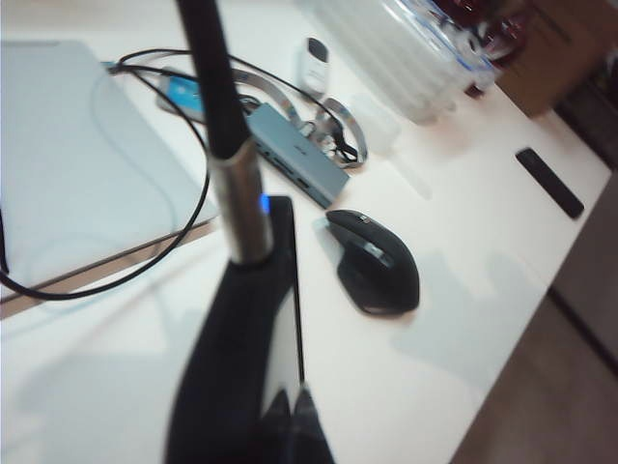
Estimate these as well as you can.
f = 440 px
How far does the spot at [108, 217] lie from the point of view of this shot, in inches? 11.9 inches
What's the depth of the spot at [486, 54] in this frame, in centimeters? 69.6 centimeters
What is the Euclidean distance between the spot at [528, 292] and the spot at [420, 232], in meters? 0.185 meters
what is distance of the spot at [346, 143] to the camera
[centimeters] 51.9 centimeters
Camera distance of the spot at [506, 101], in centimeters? 108.1 centimeters
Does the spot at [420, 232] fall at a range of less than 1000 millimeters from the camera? yep
